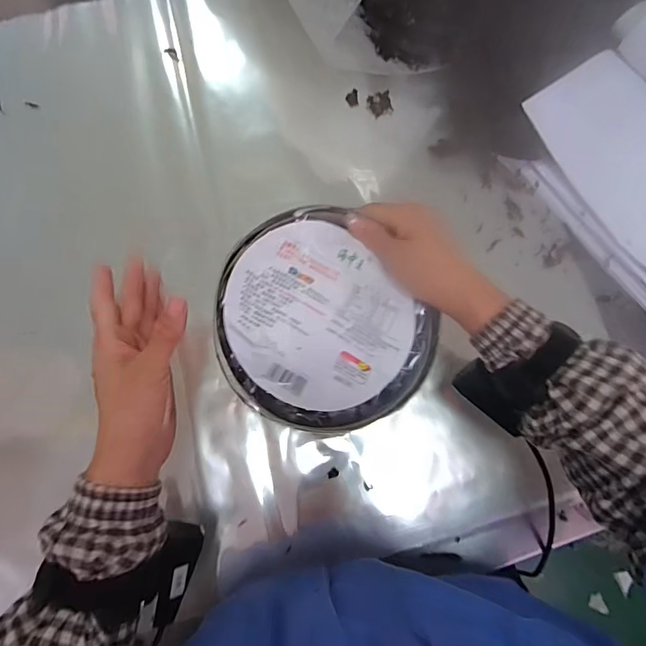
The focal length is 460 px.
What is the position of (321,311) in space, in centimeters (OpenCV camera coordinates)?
(-0.1, -0.9, 38.7)

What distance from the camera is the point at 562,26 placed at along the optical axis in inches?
21.50

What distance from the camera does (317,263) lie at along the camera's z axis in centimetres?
39.8

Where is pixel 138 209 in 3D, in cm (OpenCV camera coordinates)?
(-21.6, -13.4, 54.1)

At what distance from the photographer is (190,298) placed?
48.4 cm

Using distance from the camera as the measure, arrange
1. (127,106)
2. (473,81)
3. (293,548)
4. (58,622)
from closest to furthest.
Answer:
(58,622) < (293,548) < (473,81) < (127,106)

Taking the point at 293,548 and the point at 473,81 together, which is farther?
the point at 473,81

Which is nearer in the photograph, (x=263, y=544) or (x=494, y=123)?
(x=263, y=544)

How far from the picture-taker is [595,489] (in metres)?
0.33

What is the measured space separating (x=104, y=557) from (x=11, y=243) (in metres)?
0.41

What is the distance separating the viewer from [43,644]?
274mm

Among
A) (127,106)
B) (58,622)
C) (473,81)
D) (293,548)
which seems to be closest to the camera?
(58,622)

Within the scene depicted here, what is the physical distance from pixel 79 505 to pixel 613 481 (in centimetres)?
35.6

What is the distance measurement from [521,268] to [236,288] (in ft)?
1.05

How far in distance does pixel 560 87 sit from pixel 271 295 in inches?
16.17

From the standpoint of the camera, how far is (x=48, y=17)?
0.56 m

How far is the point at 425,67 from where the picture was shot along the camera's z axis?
1.779ft

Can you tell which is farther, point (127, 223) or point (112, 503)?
point (127, 223)

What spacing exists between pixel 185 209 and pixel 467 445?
40.4cm

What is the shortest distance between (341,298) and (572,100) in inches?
14.38

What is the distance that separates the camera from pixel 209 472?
0.46m

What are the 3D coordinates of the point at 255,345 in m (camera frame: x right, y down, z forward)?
(-0.054, 0.018, 0.370)

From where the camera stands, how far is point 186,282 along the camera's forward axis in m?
0.48
